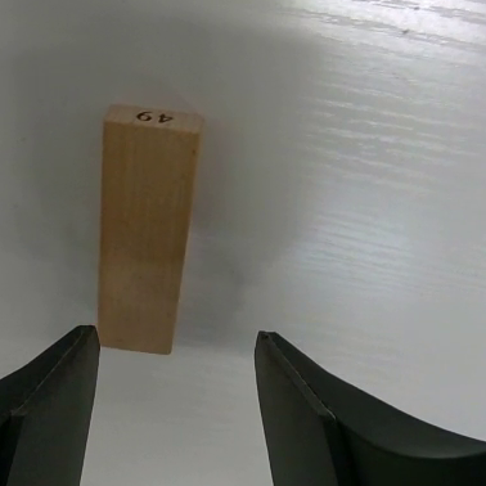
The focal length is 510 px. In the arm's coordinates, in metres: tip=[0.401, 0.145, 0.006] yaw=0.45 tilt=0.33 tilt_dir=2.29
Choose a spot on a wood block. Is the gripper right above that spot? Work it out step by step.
Wood block: pixel (151, 144)
Spot straight below the gripper: (174, 322)
Gap right in the picture ≈ -0.005 m
Gap up in the picture ≈ 0.056 m
Picture right, in the arm's axes = (cos(yaw), sin(yaw)) = (cos(0.45), sin(0.45)) = (0.900, 0.435)
Picture up, in the arm's axes = (-sin(yaw), cos(yaw)) = (-0.435, 0.900)
Move = gap right · picture right + gap up · picture up = -0.005 · (0.900, 0.435) + 0.056 · (-0.435, 0.900) = (-0.029, 0.048) m
Target = tip + move = (0.401, 0.145) + (-0.029, 0.048) = (0.372, 0.193) m
Distance to move = √((-0.029)² + 0.048²) = 0.056 m
Lined up (within 0.02 m)? 0.056 ≥ 0.02, so no
